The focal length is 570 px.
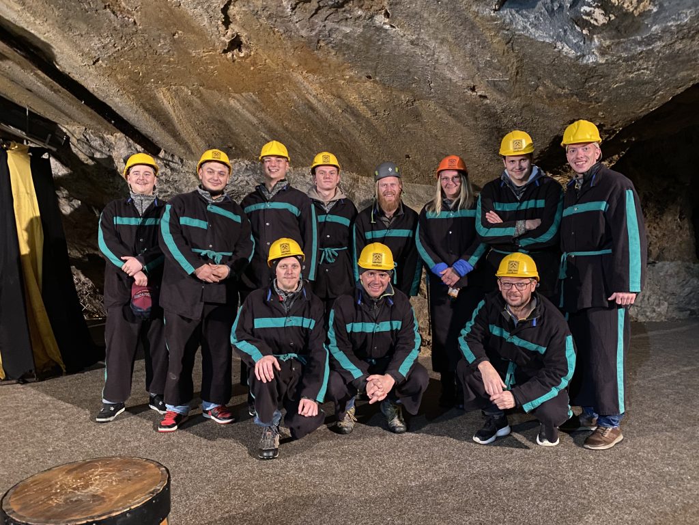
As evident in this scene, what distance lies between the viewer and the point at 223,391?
12.8 ft

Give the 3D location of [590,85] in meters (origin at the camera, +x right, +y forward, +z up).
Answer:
(1.71, 4.07, 1.25)

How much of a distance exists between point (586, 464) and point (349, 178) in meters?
3.59

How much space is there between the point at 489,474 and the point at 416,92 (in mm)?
2899

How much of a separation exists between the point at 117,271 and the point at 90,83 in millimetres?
2123

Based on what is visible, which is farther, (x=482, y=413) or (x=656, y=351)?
(x=656, y=351)

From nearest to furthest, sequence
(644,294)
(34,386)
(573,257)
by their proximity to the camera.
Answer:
(573,257), (34,386), (644,294)

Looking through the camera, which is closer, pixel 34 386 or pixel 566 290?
pixel 566 290

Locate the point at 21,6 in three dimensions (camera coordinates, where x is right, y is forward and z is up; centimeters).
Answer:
(-253, 442, 197)

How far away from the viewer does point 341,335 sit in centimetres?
368

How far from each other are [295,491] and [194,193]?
208 cm

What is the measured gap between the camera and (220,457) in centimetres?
327

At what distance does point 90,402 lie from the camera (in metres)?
4.36

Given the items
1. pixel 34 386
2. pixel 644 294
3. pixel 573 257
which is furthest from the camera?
pixel 644 294

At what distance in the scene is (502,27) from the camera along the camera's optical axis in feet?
12.4

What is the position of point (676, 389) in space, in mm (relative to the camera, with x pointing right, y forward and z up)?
(2490, 4367, -971)

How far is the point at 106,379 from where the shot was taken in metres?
4.00

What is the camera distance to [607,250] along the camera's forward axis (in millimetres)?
3420

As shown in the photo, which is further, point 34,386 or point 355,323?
point 34,386

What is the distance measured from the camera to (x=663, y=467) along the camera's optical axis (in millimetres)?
3043

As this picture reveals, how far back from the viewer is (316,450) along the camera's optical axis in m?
3.34

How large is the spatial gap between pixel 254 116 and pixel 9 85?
232cm

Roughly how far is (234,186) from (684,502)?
4.69m
